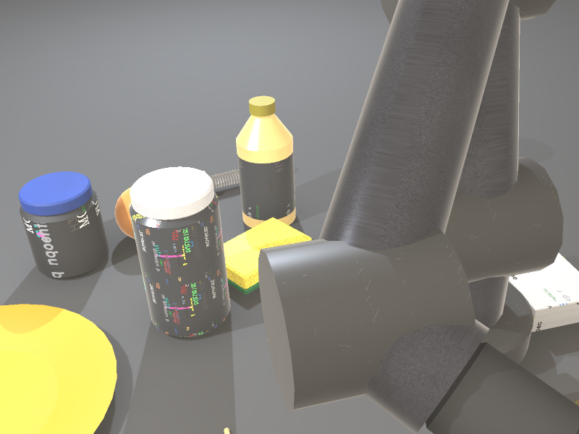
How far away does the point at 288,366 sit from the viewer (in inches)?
14.18

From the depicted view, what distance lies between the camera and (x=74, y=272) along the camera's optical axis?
697mm

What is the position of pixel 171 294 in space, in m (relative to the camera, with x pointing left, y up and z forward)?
(0.108, -0.071, 0.582)

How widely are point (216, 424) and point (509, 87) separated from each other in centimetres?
35.7

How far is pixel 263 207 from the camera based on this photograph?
755mm

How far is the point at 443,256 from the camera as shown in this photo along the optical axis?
372mm

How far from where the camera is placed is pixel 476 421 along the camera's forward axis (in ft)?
1.131

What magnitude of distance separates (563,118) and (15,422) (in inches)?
35.28

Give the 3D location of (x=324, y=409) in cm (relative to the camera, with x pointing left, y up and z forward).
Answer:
(-3.0, -16.4, 53.6)

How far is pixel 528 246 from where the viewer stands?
505 mm

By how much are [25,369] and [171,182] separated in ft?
0.722

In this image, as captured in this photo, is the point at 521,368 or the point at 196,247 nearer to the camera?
the point at 521,368

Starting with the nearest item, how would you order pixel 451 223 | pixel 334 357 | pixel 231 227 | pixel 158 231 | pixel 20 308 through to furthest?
pixel 334 357 → pixel 451 223 → pixel 158 231 → pixel 20 308 → pixel 231 227

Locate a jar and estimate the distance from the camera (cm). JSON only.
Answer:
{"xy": [64, 224], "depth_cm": 66.4}

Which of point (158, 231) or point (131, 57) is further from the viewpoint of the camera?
point (131, 57)

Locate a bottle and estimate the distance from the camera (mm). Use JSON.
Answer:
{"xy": [265, 166], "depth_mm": 725}

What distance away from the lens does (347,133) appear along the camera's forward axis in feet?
3.288

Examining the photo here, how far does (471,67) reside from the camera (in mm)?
418

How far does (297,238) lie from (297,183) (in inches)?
6.82
